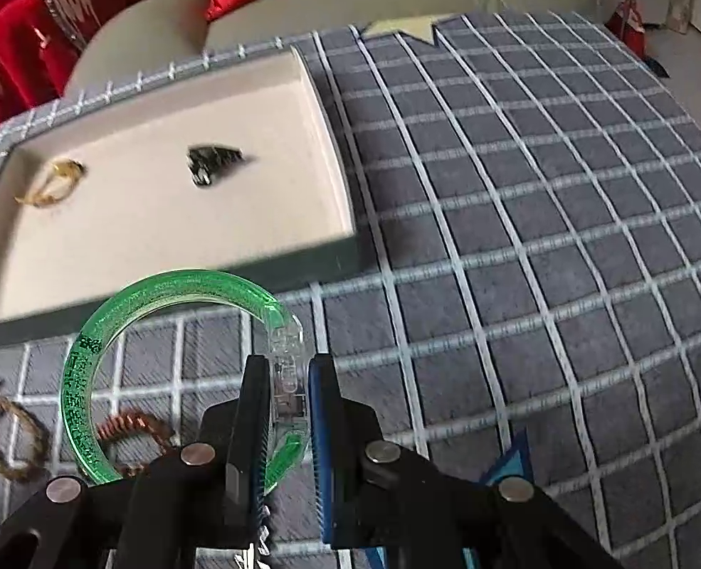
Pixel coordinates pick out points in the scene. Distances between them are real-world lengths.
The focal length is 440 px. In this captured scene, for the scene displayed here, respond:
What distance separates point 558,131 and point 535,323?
6.35 inches

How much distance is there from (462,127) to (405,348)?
17.4cm

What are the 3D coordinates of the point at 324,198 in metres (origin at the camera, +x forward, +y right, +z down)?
(0.270, -0.016, -0.053)

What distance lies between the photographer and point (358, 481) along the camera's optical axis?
0.072 metres

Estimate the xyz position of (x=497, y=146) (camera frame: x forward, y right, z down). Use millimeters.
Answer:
(283, 105, -94)

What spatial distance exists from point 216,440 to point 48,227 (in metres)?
0.301

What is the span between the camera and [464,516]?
6.7 centimetres

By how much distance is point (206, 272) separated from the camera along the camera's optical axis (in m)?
0.134

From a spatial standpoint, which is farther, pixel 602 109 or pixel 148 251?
pixel 602 109

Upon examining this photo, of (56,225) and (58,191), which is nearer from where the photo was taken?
(56,225)

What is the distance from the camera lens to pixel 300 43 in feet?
1.276

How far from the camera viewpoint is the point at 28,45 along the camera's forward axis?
0.606 meters

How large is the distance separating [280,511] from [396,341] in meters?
0.098

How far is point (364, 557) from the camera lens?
6.41 inches

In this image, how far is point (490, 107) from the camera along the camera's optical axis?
12.03 inches

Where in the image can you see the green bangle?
(169,294)

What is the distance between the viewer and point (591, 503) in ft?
0.532

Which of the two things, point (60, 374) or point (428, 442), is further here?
point (60, 374)
